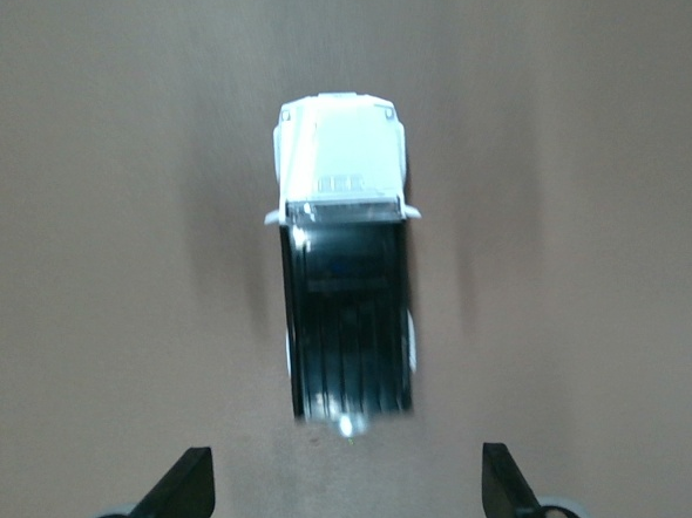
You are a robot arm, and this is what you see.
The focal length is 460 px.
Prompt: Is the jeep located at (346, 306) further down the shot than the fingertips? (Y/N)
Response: N.

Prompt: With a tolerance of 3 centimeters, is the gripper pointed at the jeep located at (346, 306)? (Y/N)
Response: N.

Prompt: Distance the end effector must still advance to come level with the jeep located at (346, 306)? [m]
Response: Estimated 0.007 meters.

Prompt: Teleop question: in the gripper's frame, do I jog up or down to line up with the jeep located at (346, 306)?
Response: The gripper should go up.

